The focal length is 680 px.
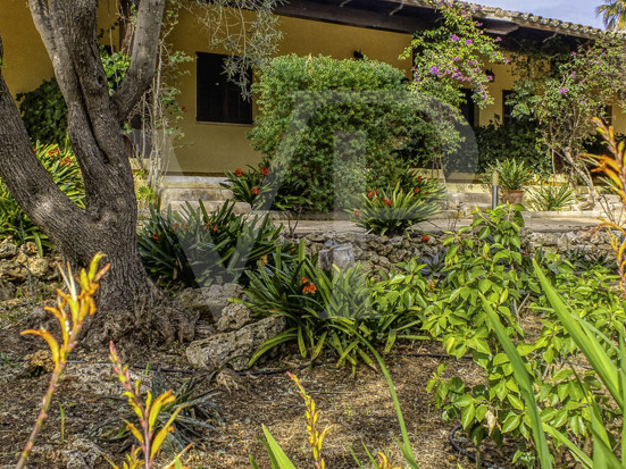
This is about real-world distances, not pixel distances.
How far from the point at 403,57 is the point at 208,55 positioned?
3.20 metres

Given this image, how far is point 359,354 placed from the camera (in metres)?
4.49

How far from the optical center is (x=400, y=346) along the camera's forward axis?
4.73 metres

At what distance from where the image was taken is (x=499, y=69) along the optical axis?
14.1 meters

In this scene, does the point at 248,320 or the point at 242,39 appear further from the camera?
the point at 242,39

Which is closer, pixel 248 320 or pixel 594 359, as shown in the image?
pixel 594 359

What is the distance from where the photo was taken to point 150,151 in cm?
840

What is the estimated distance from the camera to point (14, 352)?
443cm

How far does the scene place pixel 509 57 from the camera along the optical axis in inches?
505

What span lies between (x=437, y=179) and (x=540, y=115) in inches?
151

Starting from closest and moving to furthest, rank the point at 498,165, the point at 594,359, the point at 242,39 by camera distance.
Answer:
1. the point at 594,359
2. the point at 242,39
3. the point at 498,165

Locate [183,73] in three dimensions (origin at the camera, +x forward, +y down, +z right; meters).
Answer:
(10.00, -2.40, -1.92)

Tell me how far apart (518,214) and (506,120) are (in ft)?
37.1

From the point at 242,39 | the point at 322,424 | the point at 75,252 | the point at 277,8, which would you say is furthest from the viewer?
the point at 277,8

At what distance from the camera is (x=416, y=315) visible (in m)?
4.59

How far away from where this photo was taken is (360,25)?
1114 cm

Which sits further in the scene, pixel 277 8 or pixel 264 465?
pixel 277 8

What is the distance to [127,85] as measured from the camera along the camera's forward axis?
4649 millimetres

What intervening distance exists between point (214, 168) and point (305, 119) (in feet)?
10.9

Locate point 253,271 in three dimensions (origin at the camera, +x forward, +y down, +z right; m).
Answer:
(5.25, 0.28, -0.45)

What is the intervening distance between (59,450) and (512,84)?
516 inches

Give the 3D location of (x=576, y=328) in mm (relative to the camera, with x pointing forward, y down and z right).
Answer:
(927, 125, 352)

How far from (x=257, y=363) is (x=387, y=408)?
1.03 meters
